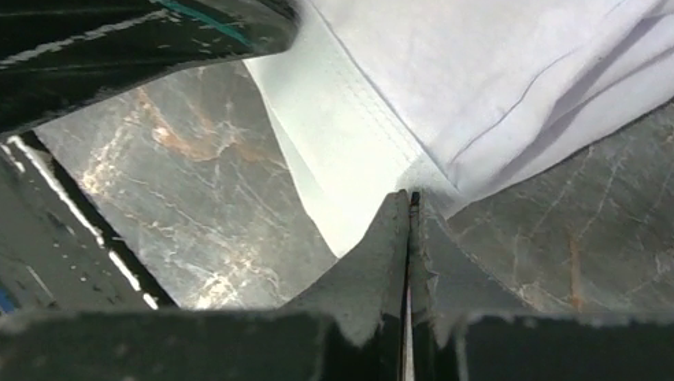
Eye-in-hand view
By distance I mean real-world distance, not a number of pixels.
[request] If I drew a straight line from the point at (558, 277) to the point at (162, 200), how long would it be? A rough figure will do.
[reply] 13 centimeters.
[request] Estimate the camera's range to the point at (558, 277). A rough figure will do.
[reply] 15 centimeters.
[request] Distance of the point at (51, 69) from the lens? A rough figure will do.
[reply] 14 centimeters.
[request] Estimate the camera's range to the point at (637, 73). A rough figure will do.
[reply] 12 centimeters.
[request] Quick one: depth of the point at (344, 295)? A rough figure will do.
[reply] 9 centimeters.
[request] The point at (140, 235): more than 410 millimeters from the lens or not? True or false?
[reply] False.
